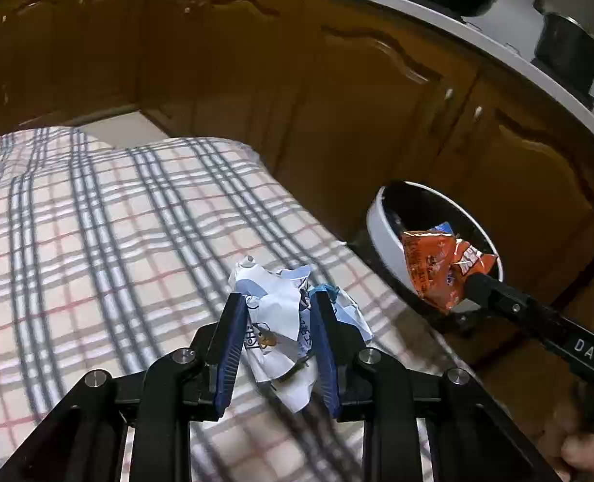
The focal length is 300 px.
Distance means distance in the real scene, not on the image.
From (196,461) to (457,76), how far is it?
2.246 ft

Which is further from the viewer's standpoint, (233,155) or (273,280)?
(233,155)

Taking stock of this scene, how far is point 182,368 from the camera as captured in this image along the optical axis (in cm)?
7.3

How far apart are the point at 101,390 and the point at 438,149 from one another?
0.672 metres

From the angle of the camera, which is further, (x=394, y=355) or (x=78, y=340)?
(x=394, y=355)

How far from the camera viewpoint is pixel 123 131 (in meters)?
1.170

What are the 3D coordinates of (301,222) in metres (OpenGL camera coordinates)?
(0.005, 0.019, -0.309)

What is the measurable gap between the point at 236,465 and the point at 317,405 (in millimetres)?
68

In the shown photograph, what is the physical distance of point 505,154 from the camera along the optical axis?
48.5 centimetres

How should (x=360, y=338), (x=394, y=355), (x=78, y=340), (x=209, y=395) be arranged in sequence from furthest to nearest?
1. (x=394, y=355)
2. (x=78, y=340)
3. (x=360, y=338)
4. (x=209, y=395)

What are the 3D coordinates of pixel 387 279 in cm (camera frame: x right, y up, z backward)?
(9.8, -4.2, -31.1)

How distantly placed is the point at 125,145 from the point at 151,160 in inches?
40.85

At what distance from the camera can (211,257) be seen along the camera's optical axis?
0.819ft

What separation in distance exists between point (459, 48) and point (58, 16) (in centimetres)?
139.6

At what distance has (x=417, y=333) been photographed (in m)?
0.249

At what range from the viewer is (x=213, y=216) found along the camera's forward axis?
28.1 cm

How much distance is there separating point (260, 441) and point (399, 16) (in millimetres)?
715

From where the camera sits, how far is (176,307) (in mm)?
210

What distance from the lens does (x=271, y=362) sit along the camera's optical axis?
120 mm

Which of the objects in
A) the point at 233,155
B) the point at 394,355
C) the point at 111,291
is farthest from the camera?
the point at 233,155

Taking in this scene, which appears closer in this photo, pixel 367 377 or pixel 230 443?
pixel 367 377

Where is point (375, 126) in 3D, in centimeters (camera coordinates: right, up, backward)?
(18.5, 26.3, -64.4)

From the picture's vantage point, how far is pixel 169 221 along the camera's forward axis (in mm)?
264
